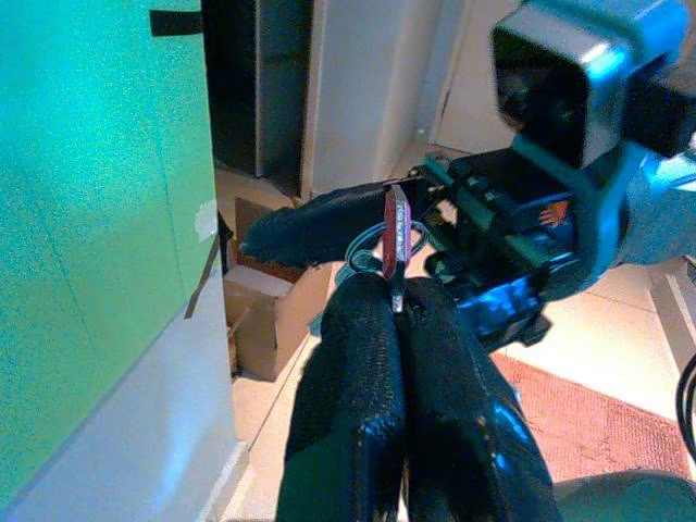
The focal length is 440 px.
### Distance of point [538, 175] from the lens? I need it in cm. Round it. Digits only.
14

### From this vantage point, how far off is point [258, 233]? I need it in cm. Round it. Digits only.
18

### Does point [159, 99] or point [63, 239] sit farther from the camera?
point [159, 99]

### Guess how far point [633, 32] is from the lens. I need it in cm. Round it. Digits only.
11

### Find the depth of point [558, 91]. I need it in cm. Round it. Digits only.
12

